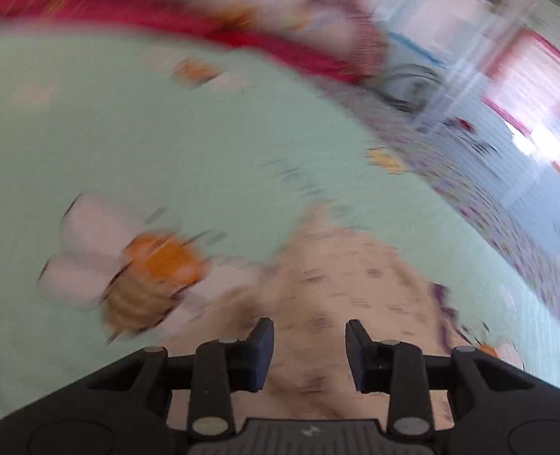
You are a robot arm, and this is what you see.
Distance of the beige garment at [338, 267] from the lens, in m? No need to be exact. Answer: ~0.27 m
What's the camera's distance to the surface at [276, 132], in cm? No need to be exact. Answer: ~45 cm
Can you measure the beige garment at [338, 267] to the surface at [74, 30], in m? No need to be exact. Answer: ~0.55 m
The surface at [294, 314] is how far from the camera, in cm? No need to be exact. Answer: ~21 cm
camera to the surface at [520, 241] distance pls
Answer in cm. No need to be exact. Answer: ~80 cm
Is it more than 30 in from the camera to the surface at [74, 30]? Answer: no
